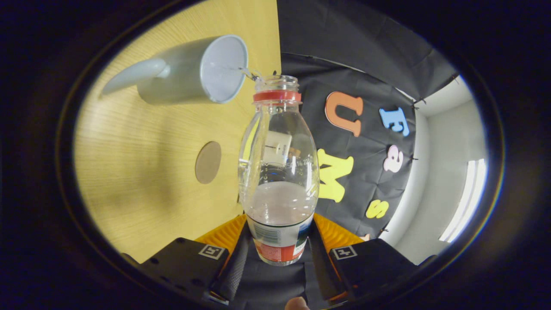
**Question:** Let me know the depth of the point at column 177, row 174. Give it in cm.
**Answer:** Around 22 cm.

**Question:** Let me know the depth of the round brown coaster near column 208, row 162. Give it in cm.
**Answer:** Around 33 cm.

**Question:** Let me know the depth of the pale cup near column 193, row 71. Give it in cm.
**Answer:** Around 6 cm.

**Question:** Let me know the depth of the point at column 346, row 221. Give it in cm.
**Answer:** Around 92 cm.

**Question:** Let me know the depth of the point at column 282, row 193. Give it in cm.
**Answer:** Around 9 cm.

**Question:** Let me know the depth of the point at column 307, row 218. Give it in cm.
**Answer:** Around 10 cm.

